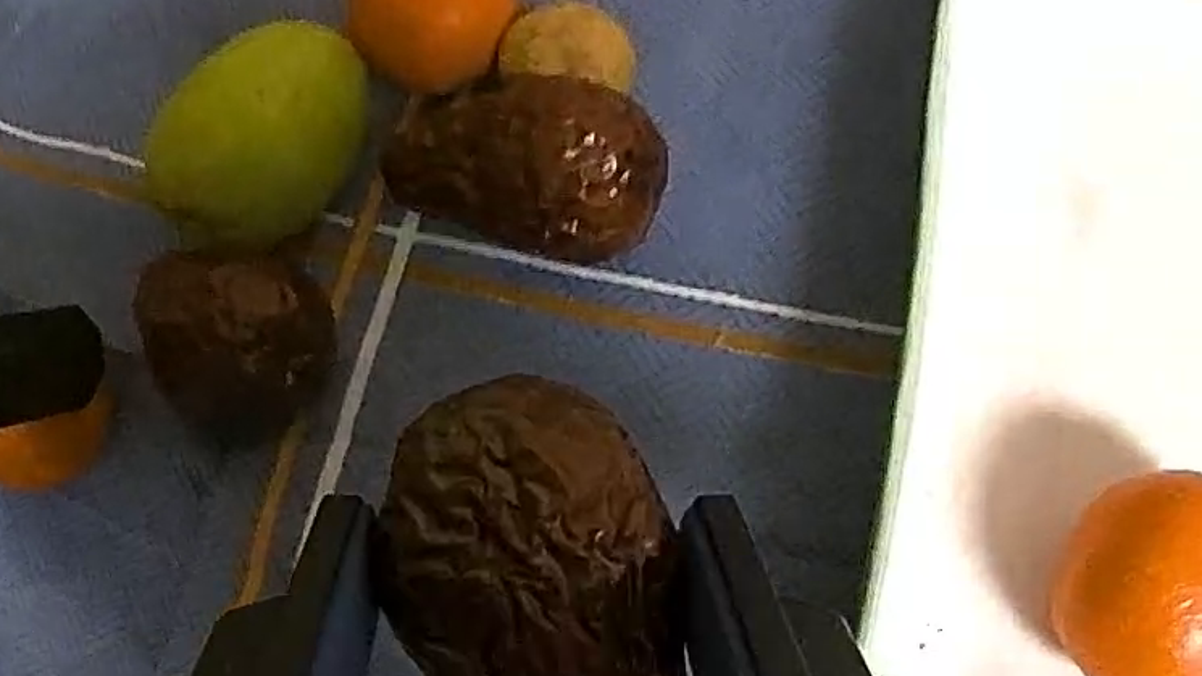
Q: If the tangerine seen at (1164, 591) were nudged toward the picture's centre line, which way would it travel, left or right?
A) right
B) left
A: B
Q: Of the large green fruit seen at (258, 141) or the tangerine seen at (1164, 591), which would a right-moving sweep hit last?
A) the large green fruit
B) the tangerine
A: B
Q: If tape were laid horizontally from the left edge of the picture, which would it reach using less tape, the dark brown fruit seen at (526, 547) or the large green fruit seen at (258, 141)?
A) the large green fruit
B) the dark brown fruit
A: A
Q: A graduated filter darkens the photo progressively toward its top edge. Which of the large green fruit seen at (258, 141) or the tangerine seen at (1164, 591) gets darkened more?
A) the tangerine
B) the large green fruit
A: B
